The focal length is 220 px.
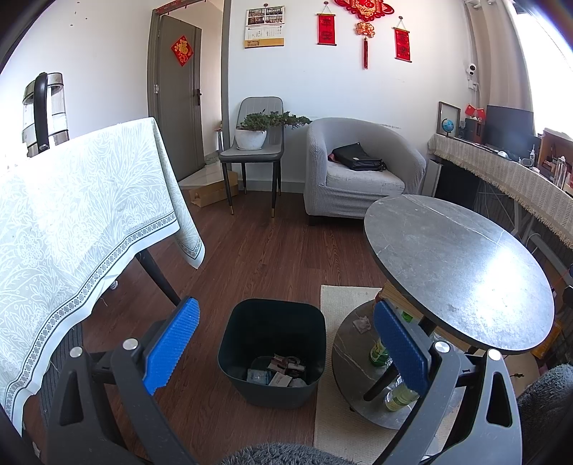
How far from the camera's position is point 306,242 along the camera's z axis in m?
1.241

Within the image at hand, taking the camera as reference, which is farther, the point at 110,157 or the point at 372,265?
the point at 372,265

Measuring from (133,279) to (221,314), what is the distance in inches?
21.77

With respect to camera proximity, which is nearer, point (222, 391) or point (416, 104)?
point (222, 391)

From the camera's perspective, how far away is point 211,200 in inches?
66.16

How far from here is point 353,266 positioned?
1063 mm

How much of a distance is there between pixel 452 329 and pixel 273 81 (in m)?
1.825

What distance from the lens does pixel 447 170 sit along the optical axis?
1.296 m

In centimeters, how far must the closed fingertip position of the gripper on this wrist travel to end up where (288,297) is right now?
80.1

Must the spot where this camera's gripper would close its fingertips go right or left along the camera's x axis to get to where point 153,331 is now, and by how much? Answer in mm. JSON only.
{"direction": "left", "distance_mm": 58}

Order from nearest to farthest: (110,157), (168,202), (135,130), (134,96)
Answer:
(110,157)
(135,130)
(168,202)
(134,96)

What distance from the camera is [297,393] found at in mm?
360

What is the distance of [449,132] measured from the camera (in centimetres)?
128.3

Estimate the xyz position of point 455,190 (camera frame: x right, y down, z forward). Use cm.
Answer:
(137.6, -37.7, 134.6)

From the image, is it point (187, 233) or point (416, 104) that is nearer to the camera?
point (187, 233)

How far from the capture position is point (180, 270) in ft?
3.337

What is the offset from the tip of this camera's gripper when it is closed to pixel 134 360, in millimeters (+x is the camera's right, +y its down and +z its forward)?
(-56, 11, -73)

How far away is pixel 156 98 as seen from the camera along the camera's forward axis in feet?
5.215

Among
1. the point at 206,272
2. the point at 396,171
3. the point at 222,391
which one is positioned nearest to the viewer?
the point at 222,391

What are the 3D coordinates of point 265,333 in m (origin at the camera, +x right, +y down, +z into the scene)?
(-0.054, 0.281, 0.597)

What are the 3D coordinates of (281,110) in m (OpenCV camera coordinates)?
(-0.025, -0.951, 1.460)

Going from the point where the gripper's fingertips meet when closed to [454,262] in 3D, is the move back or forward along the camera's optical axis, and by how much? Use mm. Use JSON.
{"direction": "forward", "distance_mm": 143}

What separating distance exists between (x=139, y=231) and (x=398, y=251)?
504mm

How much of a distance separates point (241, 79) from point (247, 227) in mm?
1216

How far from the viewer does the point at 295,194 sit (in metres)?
1.862

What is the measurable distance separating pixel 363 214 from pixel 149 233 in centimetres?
112.7

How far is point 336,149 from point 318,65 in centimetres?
71.5
